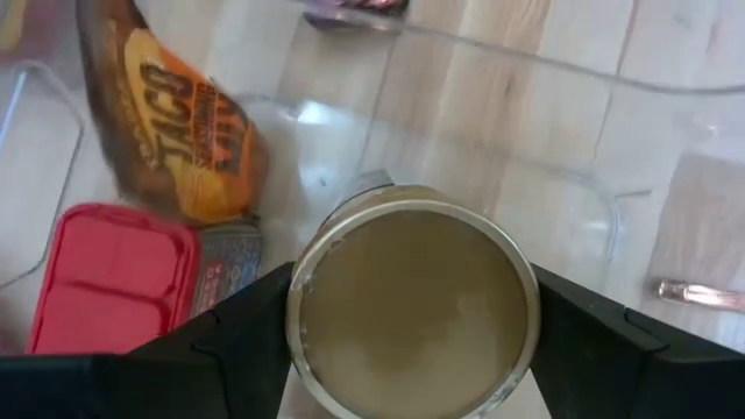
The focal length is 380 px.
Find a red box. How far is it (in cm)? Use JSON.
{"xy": [111, 274], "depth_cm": 11.8}
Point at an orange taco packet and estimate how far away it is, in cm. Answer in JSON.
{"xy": [187, 129], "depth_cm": 13.3}
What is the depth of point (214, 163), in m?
0.14
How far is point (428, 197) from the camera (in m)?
0.09
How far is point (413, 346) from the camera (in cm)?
9.2
